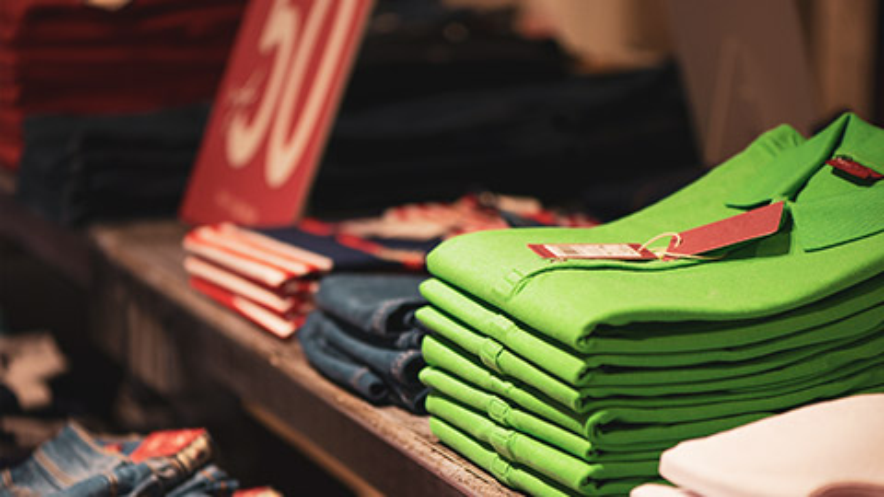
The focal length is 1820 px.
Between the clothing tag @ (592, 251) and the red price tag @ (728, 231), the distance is 0.3 ft.
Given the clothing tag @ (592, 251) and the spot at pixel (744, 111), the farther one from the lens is the spot at pixel (744, 111).
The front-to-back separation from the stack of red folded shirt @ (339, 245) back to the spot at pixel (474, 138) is 1.3 ft.
